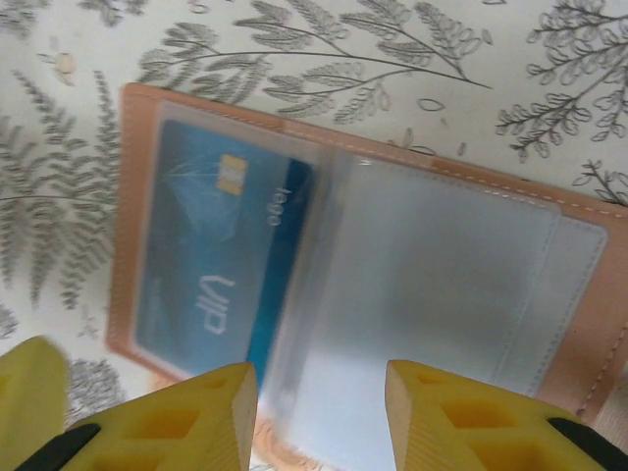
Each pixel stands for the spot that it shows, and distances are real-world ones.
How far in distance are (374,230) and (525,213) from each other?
0.040 m

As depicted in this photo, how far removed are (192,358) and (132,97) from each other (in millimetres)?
98

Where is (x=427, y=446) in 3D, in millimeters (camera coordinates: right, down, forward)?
(18, 35, 63)

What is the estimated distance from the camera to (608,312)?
9.5cm

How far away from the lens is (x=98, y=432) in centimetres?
6.2

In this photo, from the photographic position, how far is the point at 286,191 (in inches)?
4.69

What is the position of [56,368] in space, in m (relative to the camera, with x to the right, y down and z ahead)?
(-0.060, 0.031, 0.088)

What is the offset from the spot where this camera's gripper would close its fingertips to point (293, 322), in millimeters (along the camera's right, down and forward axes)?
(-9, -7, 31)

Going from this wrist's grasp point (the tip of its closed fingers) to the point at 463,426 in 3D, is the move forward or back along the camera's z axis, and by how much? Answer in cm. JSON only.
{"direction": "back", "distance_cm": 2.1}

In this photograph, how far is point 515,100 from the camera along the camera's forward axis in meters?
0.095

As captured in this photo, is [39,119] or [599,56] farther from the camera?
[39,119]

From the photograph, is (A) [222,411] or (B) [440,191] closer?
(A) [222,411]

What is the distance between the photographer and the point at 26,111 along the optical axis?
6.03 inches

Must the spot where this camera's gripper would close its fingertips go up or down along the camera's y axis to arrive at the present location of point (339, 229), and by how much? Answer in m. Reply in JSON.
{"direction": "up", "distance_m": 0.037}

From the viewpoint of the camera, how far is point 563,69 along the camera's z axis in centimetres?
9.0

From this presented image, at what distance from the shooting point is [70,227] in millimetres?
157

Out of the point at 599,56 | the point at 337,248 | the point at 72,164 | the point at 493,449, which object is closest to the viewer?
the point at 493,449

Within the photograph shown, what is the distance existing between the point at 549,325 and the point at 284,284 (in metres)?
0.077

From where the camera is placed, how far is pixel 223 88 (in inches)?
4.79

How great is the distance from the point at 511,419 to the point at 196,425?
54mm

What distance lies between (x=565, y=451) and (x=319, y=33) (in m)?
0.109

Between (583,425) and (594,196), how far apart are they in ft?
0.187

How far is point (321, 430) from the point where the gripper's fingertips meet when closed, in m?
0.050

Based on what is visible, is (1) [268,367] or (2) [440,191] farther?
(1) [268,367]

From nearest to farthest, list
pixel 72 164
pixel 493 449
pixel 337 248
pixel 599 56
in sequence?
pixel 493 449 < pixel 599 56 < pixel 337 248 < pixel 72 164

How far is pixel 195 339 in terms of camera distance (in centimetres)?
14.3

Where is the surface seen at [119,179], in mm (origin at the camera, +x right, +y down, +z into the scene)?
(-74, -21, 143)
